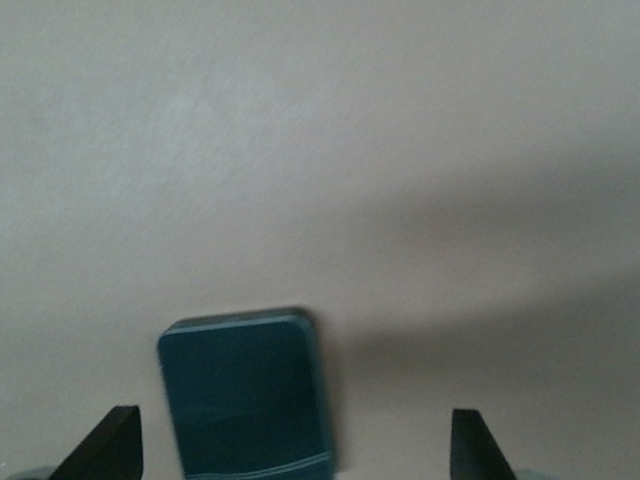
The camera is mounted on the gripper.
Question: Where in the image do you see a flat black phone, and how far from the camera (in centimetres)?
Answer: (248, 403), 24.1 centimetres

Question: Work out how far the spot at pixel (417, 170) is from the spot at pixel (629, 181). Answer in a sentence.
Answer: distance from the spot at pixel (417, 170) to the spot at pixel (629, 181) is roughly 9.2 centimetres

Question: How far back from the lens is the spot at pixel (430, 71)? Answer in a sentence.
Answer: The spot at pixel (430, 71) is at a depth of 22.5 centimetres.

